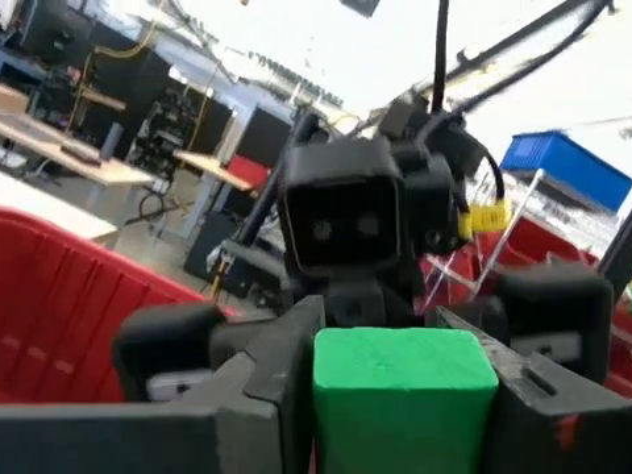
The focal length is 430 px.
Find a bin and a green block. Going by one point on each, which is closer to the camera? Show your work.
Bin: at (24, 295), depth ≈ 44.6 cm
Green block: at (404, 381), depth ≈ 7.3 cm
Depths: 7.3 < 44.6
Closer to the camera: green block
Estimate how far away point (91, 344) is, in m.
0.46
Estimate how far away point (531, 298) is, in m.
0.15
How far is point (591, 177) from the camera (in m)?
2.02
